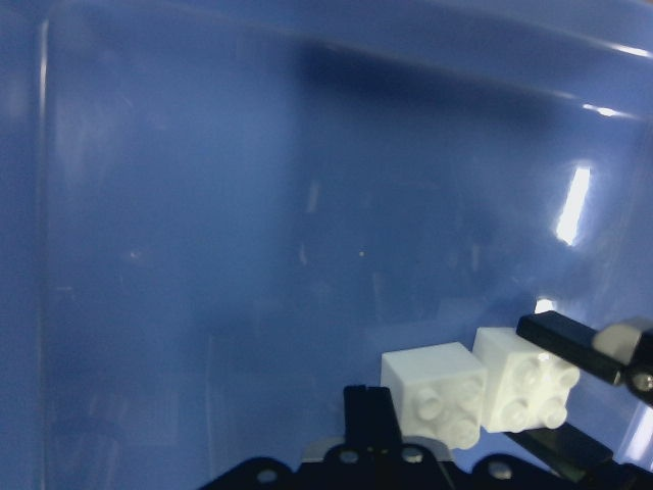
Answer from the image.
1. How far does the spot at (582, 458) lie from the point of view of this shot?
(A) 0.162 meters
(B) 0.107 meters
(A)
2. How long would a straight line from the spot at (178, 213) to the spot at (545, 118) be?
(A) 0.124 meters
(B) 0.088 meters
(A)
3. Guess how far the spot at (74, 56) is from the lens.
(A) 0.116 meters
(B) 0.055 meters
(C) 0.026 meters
(A)
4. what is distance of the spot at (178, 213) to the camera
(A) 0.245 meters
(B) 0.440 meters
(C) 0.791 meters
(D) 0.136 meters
(D)
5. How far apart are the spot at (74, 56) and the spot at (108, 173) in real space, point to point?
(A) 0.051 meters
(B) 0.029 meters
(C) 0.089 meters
(B)
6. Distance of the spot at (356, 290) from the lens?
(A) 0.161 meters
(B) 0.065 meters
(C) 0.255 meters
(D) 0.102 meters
(A)
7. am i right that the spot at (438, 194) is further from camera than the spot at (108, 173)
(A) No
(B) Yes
(B)
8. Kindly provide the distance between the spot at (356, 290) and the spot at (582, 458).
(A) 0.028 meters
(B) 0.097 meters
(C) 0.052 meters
(B)
